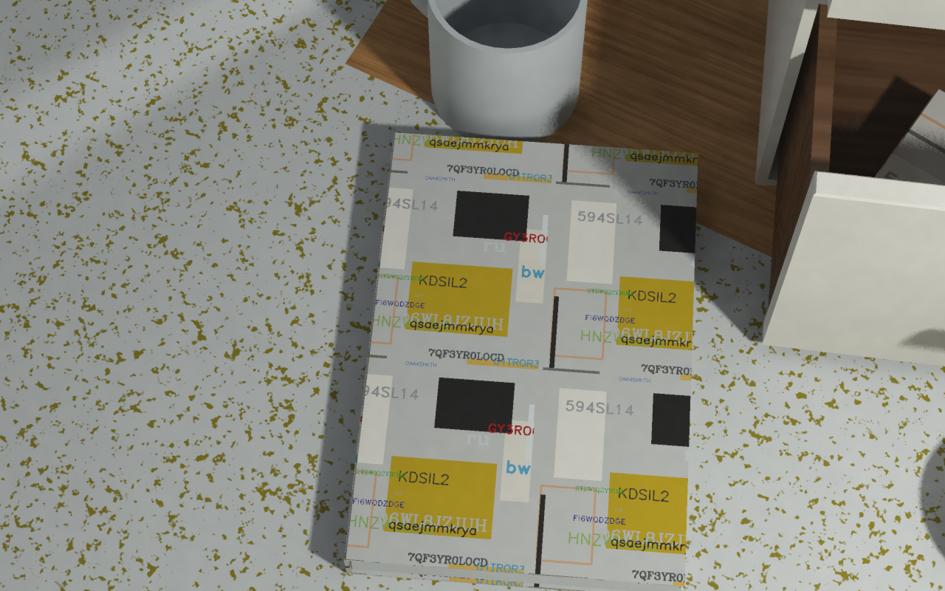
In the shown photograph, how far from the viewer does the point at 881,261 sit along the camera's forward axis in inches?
30.82

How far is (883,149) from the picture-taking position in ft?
3.02

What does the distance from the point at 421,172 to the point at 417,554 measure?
0.20 m

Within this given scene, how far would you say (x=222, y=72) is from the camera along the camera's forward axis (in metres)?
0.95

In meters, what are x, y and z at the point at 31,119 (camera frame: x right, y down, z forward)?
(-0.231, -0.092, 0.940)

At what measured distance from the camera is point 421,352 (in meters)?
0.86

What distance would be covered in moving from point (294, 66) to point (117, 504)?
0.26 meters

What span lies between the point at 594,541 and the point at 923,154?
25.6cm

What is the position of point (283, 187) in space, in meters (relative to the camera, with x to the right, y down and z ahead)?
(-0.097, -0.055, 0.922)

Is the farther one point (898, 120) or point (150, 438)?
point (898, 120)

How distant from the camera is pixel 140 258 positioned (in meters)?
0.90

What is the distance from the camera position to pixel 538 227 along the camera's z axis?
0.89 m

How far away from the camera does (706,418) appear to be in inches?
34.08

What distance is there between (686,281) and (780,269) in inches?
1.91

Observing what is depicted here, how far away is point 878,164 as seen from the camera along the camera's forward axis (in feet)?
3.01

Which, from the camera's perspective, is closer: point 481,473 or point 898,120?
point 481,473

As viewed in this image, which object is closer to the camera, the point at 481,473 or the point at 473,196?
the point at 481,473
